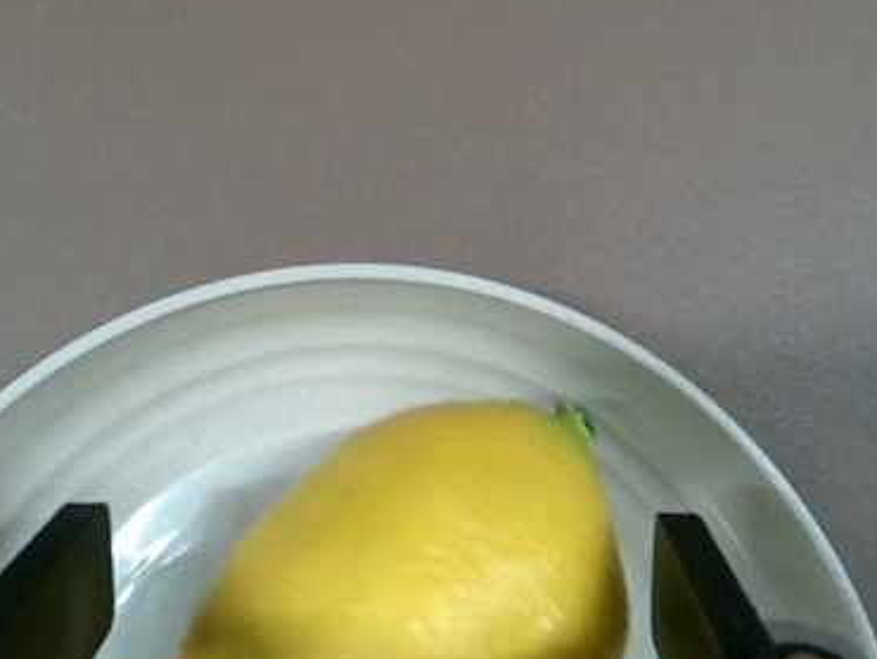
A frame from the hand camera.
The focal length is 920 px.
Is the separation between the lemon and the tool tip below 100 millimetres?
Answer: Yes.
